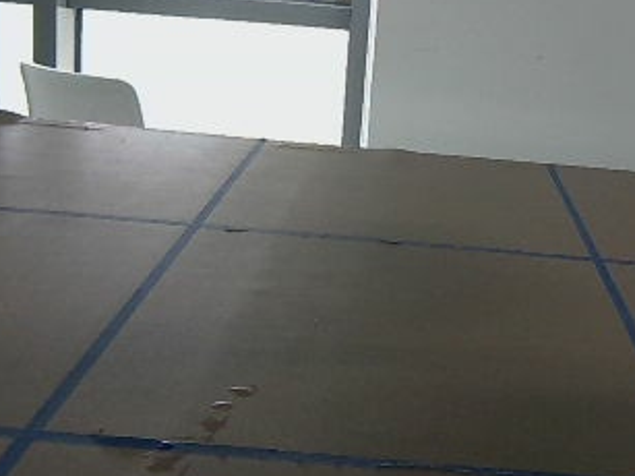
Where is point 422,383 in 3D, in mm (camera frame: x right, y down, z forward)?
(73, 100, 670)

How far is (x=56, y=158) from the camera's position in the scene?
1168mm

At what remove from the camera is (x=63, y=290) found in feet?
2.598

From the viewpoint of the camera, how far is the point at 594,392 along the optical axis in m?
0.668

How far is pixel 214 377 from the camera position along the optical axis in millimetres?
664

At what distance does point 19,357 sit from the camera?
681 mm

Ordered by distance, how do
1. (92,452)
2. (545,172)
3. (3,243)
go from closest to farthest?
(92,452)
(3,243)
(545,172)

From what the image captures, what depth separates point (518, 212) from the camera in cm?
107.5

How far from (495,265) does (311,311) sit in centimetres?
21.8

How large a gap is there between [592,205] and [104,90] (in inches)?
50.41

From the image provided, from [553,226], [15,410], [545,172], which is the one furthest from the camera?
[545,172]

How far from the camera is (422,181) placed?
117.5 cm

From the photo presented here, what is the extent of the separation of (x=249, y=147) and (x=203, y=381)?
2.134 ft

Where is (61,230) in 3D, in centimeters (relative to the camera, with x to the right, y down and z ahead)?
(-23.5, -0.8, 92.5)

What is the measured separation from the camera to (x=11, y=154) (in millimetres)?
1175

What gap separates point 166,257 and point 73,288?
100 millimetres

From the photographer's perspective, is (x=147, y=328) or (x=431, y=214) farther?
(x=431, y=214)

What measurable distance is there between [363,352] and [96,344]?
187mm

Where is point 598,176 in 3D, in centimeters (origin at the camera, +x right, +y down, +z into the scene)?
(37.8, -8.0, 126.1)

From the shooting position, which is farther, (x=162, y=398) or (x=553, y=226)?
(x=553, y=226)

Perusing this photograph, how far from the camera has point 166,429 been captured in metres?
0.602

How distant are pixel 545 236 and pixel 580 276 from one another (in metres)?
0.116

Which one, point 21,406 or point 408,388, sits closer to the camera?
point 21,406
